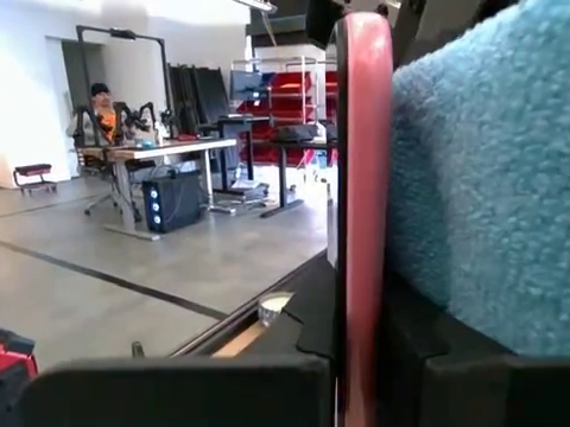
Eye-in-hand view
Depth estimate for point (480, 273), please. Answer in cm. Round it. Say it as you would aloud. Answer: seven centimetres
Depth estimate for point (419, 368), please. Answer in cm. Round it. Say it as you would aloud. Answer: six centimetres
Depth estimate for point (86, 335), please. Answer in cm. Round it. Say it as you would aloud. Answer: two hundred twenty centimetres
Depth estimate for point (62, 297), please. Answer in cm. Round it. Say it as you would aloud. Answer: two hundred sixty-eight centimetres
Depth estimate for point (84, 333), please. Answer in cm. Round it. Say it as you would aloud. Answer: two hundred twenty-one centimetres
